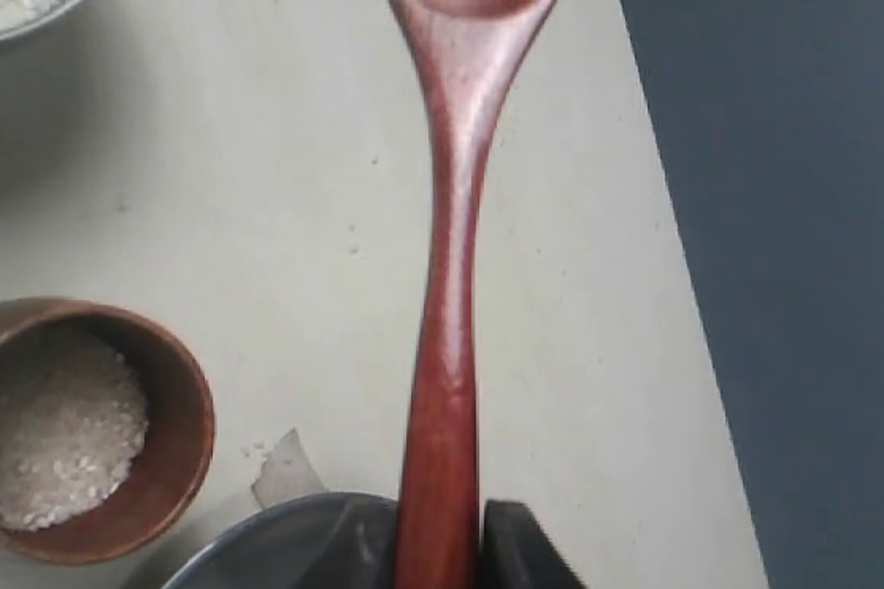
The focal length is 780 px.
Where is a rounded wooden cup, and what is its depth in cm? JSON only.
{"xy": [162, 485], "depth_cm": 23.0}
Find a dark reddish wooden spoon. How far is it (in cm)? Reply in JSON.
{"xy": [468, 43], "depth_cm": 11.6}
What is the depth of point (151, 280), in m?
0.29
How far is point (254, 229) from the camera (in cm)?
32.3
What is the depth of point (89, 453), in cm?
24.1
